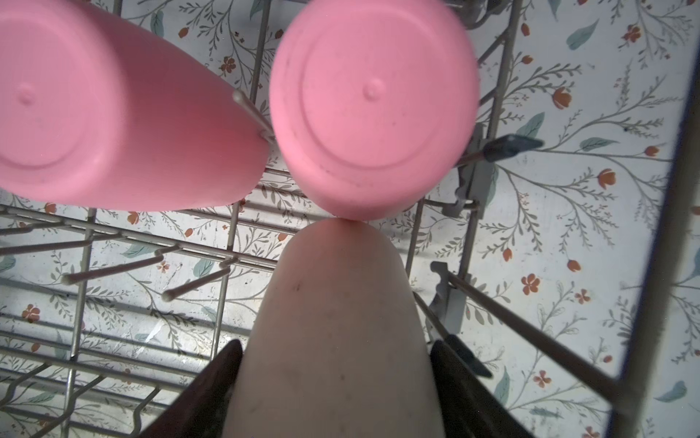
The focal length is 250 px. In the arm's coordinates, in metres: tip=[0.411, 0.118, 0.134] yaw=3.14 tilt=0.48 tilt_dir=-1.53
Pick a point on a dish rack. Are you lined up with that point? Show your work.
Dish rack: at (623, 391)
Going straight down, the gripper lands at: (334, 353)
Gap right in the image: about 0.067 m
Gap up in the image: about 0.011 m, ignoring height (the point only appears below the landing spot because of the viewpoint)
Image right, in the arm's axes = (cos(yaw), sin(yaw)) = (cos(3.14), sin(3.14)) = (-1.000, 0.002)
Image up, in the arm's axes = (-sin(yaw), cos(yaw)) = (-0.002, -1.000)
Move = gap right * image right + gap up * image up = 0.067 * (-1.000, 0.002) + 0.011 * (-0.002, -1.000) = (-0.067, -0.011) m
New position = tip + move = (0.411, 0.118) + (-0.067, -0.011) = (0.344, 0.107) m
Distance to move = sqrt((-0.067)^2 + (-0.011)^2) = 0.068 m
Lined up (within 0.02 m)? 0.068 >= 0.02, so no
